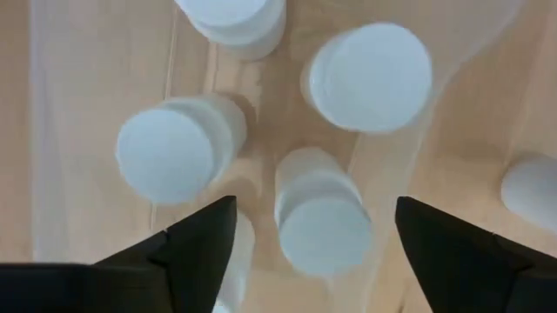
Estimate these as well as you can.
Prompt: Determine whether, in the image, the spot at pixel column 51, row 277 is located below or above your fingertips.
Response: Below

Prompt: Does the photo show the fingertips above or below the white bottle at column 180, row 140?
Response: Below

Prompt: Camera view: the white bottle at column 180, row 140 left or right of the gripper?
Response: Left

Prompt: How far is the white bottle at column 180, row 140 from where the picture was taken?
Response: 107 mm

